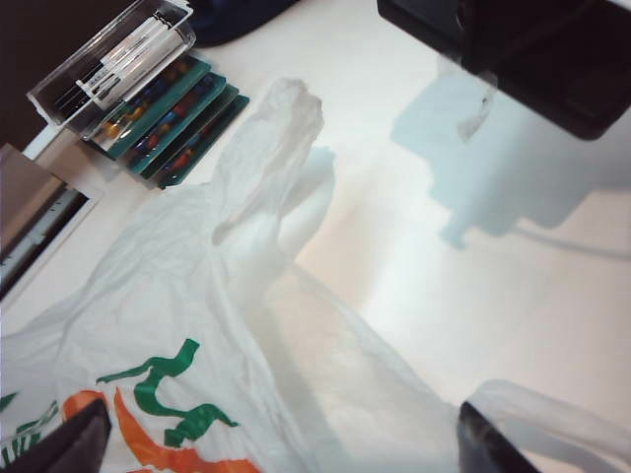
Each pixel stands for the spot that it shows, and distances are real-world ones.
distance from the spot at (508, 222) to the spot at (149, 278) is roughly 22.6 cm
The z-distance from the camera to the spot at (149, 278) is 21.3 cm.
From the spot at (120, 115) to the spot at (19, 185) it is 16.1 cm.
